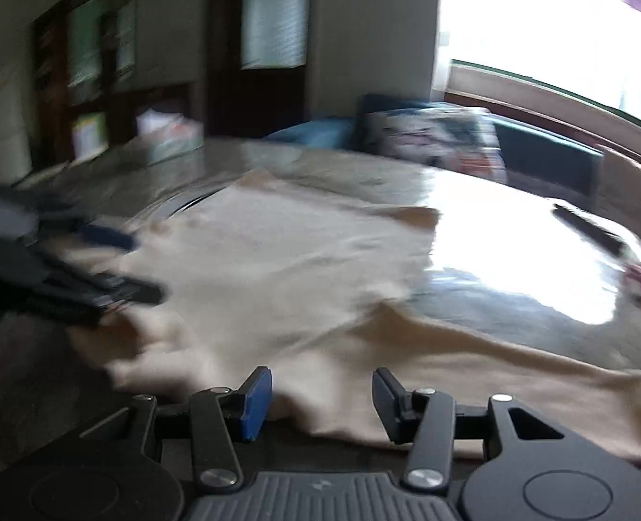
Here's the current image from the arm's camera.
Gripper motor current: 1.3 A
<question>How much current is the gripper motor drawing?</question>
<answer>The gripper motor is drawing 1.3 A.</answer>
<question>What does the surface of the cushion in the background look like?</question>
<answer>It has a busy, multicoloured print on a pale background.</answer>
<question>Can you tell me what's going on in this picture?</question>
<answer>Black robot grippers with blue-tipped fingers are around a crumpled beige cloth on a shiny table, with a blue sofa and a bright window behind.</answer>
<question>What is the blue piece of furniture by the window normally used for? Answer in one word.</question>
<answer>Sitting</answer>
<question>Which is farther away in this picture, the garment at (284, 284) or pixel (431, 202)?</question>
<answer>Pixel (431, 202).</answer>
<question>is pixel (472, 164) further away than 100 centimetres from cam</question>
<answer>Yes.</answer>
